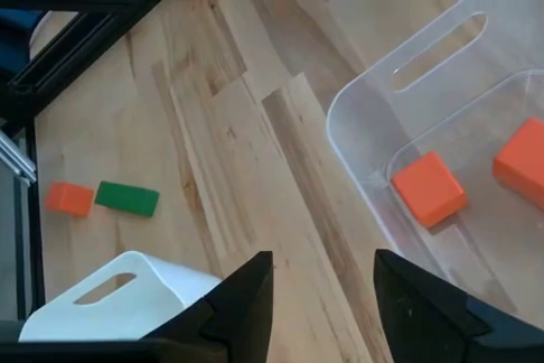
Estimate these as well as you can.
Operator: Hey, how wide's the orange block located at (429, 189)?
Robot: Around 0.029m, I'd say.
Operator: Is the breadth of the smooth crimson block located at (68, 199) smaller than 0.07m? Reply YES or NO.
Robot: YES
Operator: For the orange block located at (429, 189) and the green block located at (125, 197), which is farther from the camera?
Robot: The green block sits farther back.
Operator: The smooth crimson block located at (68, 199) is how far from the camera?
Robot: It's about 0.377m away.
